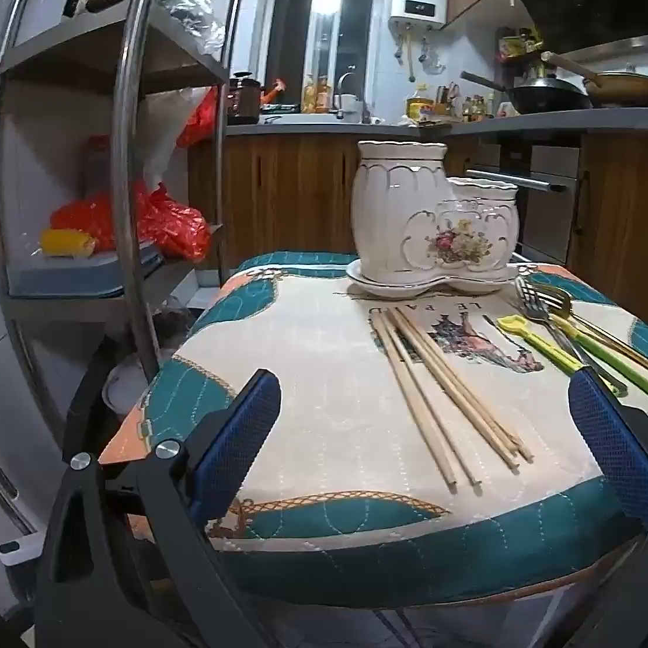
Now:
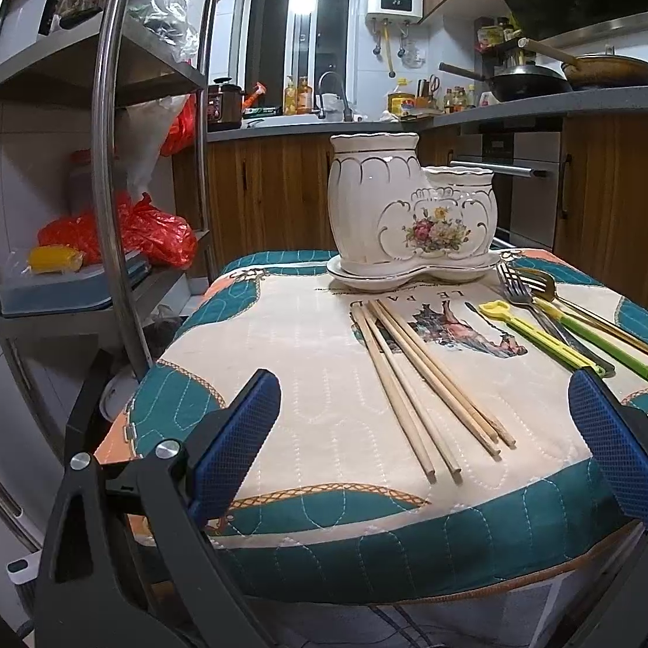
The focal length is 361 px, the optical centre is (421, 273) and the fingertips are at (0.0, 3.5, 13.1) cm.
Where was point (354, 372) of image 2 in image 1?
[377, 380]
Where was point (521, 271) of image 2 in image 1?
[538, 287]
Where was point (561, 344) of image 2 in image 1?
[577, 362]
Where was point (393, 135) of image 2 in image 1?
[421, 144]
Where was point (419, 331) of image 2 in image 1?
[439, 342]
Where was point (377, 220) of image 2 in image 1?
[401, 229]
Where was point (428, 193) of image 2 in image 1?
[452, 205]
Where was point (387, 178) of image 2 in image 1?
[413, 188]
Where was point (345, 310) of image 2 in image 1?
[364, 316]
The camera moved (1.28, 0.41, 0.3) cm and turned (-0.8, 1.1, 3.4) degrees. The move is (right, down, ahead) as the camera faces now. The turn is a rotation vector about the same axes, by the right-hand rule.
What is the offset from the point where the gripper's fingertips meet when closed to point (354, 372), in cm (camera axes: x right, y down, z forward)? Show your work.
Match in image 1: (377, 380)
Lens distortion: small
Corrected for the turn = (377, 380) rotated by (0.8, -1.1, -3.4) degrees = (376, 377)
Disparity in x = 376 − 354 = 22 px
Pixels from centre = 376 − 421 = -45 px
Depth = (focal length × move right − pixels from centre × move ahead) / disparity = (361 × 1.28 − (-45) × 0.3) / 22 = (462.08 − (-13.5)) / 22 = 475.58 / 22 = 21.6 cm
Right of the camera ≈ -4.2 cm
Down from the camera ≈ 6.2 cm
From the fingertips = (right, down, depth) − fingertips = (-4.2, 6.2, 21.6) − (0.0, 3.5, 13.1) = (-4.2, 2.7, 8.5) cm
Would the fingertips close on that exact spot? no
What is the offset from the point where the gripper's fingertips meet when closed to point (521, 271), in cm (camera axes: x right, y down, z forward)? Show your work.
Match in image 1: (538, 287)
Lens distortion: too large to triangulate
Depth ≈ 36.3 cm
Right of the camera ≈ 10.3 cm
Down from the camera ≈ -0.2 cm
From the fingertips = (right, down, depth) − fingertips = (10.3, -0.2, 36.3) − (0.0, 3.5, 13.1) = (10.3, -3.7, 23.2) cm
Would the fingertips close on that exact spot? no
